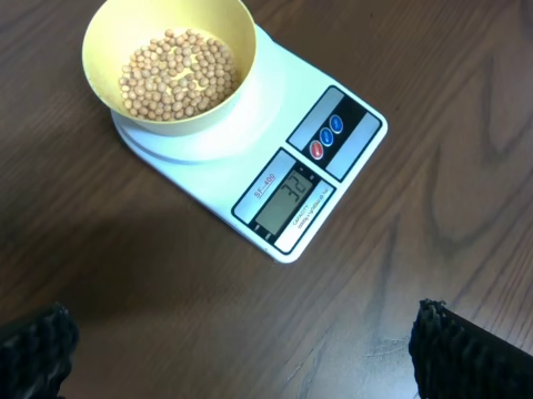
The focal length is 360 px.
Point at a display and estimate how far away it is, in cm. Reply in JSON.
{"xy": [294, 188], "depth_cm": 28.1}
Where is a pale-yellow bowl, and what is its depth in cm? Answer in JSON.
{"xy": [129, 21], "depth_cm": 27.0}
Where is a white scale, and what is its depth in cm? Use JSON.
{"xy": [268, 167], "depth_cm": 28.2}
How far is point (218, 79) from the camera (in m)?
0.279
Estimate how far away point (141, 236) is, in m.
0.287
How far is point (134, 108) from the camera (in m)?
0.267
